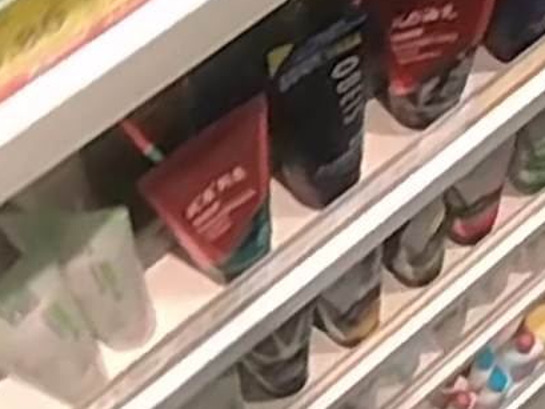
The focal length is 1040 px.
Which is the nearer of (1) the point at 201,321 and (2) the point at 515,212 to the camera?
(1) the point at 201,321

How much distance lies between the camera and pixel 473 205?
0.88 metres

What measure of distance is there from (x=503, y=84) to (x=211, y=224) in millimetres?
247

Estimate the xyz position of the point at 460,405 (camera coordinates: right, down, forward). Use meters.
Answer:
(0.256, 0.274, 1.400)

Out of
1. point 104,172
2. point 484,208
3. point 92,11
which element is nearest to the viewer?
point 92,11

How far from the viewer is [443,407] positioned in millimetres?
1390

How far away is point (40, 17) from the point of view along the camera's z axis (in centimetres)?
32.7

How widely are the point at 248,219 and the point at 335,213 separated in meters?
0.08

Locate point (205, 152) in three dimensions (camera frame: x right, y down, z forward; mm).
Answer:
(-33, -26, 525)

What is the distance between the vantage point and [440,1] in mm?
566

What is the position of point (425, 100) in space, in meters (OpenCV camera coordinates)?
(0.092, -0.062, 0.621)

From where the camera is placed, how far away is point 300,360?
863 millimetres

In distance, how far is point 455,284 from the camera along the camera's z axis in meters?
0.94

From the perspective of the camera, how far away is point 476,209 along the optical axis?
88.6cm

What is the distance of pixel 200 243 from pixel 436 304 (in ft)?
1.40

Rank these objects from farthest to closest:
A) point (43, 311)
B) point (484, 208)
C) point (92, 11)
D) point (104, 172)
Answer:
point (484, 208)
point (104, 172)
point (43, 311)
point (92, 11)

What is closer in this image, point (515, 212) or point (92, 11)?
point (92, 11)

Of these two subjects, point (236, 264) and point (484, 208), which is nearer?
point (236, 264)

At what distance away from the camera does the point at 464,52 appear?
0.60 metres

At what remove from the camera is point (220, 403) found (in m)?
0.78

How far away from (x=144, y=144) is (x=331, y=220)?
12.6 cm

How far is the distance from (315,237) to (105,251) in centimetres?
15.6

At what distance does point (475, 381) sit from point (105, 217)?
1009mm
